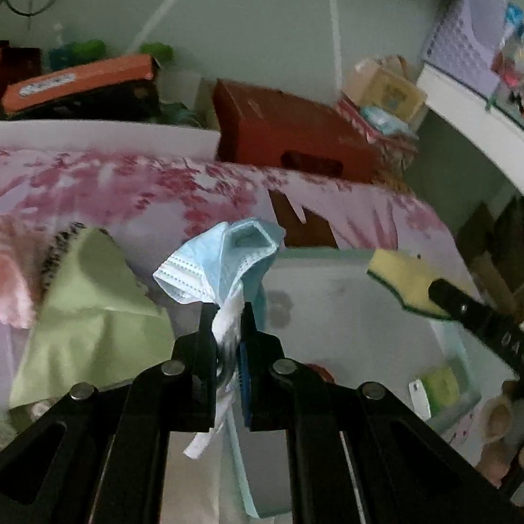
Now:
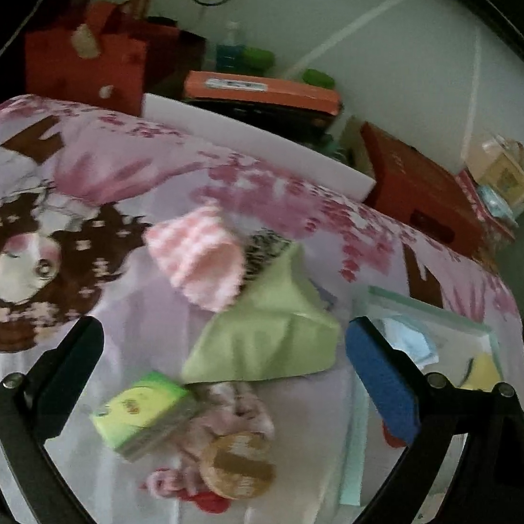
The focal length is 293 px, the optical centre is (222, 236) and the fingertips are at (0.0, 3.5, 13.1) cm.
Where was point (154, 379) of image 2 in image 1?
out of view
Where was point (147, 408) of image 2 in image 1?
out of view
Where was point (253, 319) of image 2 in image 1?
[65, 325]
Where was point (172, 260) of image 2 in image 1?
out of view
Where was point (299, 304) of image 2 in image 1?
[99, 298]
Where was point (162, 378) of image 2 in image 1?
out of view
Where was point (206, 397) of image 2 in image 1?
[29, 419]
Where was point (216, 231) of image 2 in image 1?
out of view
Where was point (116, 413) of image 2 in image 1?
out of view
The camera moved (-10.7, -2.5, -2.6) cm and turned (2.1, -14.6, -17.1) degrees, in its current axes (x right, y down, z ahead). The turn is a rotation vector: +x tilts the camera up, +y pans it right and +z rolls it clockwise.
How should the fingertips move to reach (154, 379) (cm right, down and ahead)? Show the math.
In image 1: out of view, so can't triangulate
Depth by eye ~ 17.9 cm
Right of the camera ~ -4.7 cm
Down from the camera ~ 9.8 cm
From the fingertips = (right, down, depth) - fingertips = (-4.7, 9.8, 17.9) - (0.0, 3.5, 13.1) = (-4.7, 6.3, 4.8) cm
Would the fingertips close on that exact spot? no
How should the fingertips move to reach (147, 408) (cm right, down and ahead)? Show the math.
In image 1: out of view, so can't triangulate
Depth by eye ~ 15.4 cm
Right of the camera ~ -4.6 cm
Down from the camera ~ 10.6 cm
From the fingertips = (right, down, depth) - fingertips = (-4.6, 10.6, 15.4) - (0.0, 3.5, 13.1) = (-4.6, 7.1, 2.3) cm
Would the fingertips close on that exact spot? no
